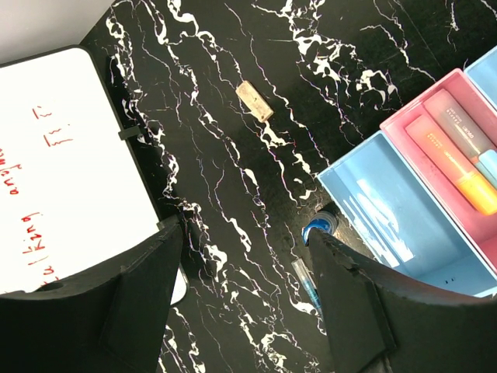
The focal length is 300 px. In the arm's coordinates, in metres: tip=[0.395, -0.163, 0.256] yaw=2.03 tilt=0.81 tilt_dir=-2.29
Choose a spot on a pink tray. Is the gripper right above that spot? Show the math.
Pink tray: pixel (478, 227)
Going straight down, the gripper lands at: (322, 182)
Gap right in the image ≈ 0.165 m
Gap up in the image ≈ -0.039 m
Image right, in the arm's axes = (cos(yaw), sin(yaw)) = (cos(2.03), sin(2.03)) = (-0.443, 0.896)
Image up, in the arm's axes = (-sin(yaw), cos(yaw)) = (-0.896, -0.443)
Move = gap right · image right + gap up · image up = 0.165 · (-0.443, 0.896) + (-0.039) · (-0.896, -0.443) = (-0.038, 0.165) m
Goal = tip + move = (0.395, -0.163) + (-0.038, 0.165) = (0.357, 0.002) m
Length of the move = √((-0.038)² + 0.165²) = 0.169 m
Lined up (within 0.02 m)? 0.169 ≥ 0.02, so no
